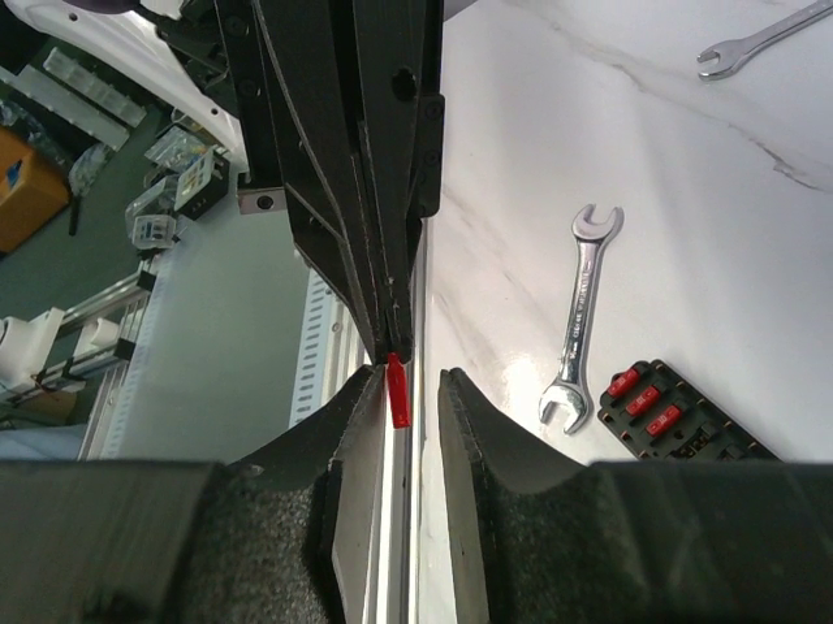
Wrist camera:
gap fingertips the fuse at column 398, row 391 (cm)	0.5
